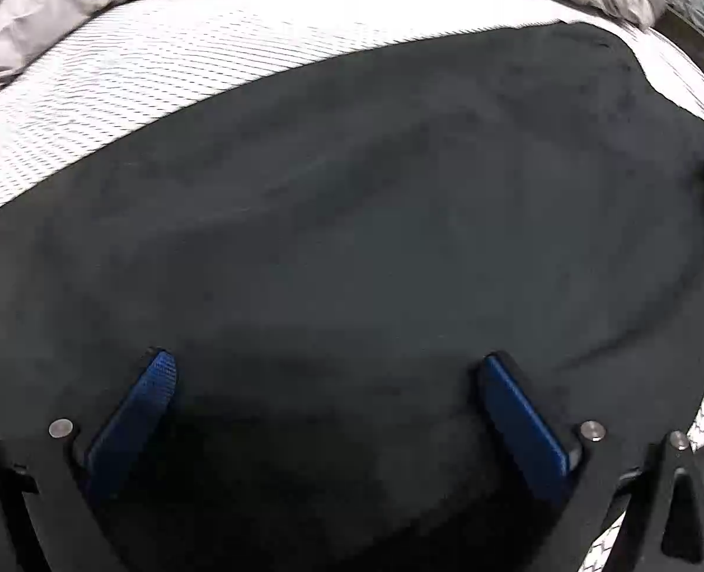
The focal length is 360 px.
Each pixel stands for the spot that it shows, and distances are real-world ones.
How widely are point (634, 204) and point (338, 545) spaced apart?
0.207 m

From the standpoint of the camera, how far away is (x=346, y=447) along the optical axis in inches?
4.08

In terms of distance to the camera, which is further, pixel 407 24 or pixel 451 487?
pixel 407 24

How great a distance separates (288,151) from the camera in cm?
15.0

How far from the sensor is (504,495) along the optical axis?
99 mm

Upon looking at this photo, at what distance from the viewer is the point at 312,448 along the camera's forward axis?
10.3 centimetres

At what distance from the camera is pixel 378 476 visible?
10.0cm

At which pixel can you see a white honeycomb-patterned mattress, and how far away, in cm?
(160, 55), 25.4 cm

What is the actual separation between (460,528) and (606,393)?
0.242ft

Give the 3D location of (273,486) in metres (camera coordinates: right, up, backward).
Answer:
(-0.022, -0.061, -0.097)

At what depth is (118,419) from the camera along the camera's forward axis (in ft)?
0.240

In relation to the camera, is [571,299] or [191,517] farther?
[571,299]

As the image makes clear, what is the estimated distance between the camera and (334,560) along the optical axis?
8.7cm

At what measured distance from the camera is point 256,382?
110 mm

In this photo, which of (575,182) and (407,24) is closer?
(575,182)

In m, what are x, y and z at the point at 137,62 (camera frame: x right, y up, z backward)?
(-0.196, 0.203, -0.249)

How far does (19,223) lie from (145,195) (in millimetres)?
80

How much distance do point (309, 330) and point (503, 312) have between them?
69 millimetres
